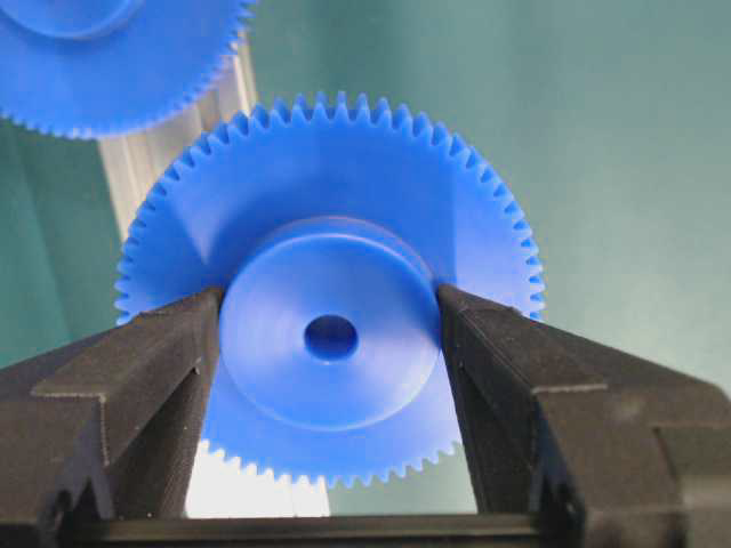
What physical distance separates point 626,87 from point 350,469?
204mm

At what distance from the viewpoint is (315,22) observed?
29.5cm

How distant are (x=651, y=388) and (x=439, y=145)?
0.08 metres

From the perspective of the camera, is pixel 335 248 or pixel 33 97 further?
pixel 33 97

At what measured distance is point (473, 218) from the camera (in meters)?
0.17

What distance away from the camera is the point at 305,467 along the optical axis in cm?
18.5

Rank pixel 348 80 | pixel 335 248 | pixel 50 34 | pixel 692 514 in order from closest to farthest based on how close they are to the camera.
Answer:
pixel 692 514, pixel 335 248, pixel 50 34, pixel 348 80

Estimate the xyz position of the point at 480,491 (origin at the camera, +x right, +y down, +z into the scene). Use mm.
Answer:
(23, 40, 129)

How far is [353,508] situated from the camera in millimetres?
361

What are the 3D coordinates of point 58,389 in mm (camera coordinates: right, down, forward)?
(-40, 16, 99)

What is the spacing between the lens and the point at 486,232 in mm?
167

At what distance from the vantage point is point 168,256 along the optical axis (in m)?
0.17

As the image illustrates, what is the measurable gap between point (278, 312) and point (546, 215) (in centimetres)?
19.0

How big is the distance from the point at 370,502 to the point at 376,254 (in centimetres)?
23.9

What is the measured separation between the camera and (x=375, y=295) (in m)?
0.16

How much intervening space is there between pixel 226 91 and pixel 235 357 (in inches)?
5.66

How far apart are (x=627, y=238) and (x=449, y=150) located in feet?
0.61

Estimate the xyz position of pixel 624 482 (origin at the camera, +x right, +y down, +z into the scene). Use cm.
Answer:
(2.9, 2.3, 7.8)

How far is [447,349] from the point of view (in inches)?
6.34

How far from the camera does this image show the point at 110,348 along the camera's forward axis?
0.12 m

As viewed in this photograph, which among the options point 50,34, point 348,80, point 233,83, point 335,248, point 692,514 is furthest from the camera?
point 348,80

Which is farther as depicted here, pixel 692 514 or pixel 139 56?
pixel 139 56

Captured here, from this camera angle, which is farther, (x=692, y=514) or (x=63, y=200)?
(x=63, y=200)
